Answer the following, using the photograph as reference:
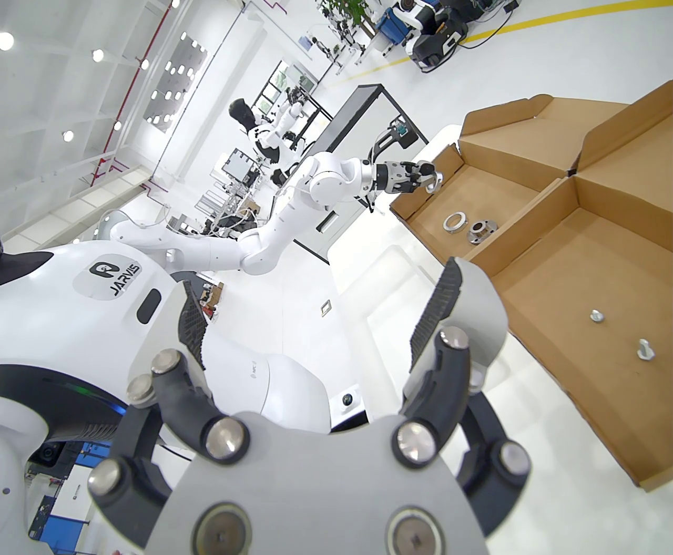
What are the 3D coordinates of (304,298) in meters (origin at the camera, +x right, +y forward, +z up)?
(-0.209, 2.567, -0.327)

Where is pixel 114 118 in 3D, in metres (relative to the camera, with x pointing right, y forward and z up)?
(-3.983, 4.612, 2.814)

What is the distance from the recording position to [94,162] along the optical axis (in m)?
4.726

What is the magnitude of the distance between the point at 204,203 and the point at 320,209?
5.079 meters

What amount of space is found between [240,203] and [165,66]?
3.057 metres

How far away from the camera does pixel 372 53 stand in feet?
14.088

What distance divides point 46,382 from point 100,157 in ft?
21.098

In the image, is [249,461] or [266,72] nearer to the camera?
[249,461]

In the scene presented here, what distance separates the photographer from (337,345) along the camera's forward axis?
70.57 inches

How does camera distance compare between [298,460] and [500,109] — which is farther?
[500,109]

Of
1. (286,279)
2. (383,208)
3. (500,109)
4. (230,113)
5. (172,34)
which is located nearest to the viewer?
(500,109)

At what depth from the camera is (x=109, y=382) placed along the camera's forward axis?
0.298m

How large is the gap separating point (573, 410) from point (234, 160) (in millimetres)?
4583

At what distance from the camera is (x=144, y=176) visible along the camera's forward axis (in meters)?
5.382

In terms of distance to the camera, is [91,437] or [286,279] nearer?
[91,437]

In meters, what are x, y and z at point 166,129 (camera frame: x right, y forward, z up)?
(-3.115, 4.888, 2.696)

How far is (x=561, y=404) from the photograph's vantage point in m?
0.277

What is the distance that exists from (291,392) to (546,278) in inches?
19.35

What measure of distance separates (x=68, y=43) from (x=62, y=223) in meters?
2.700

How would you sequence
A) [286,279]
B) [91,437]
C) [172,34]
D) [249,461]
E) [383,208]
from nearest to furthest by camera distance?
[249,461], [91,437], [383,208], [286,279], [172,34]

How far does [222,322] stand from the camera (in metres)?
3.989

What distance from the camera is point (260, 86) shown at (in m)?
4.394

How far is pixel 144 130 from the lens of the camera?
4.935 metres
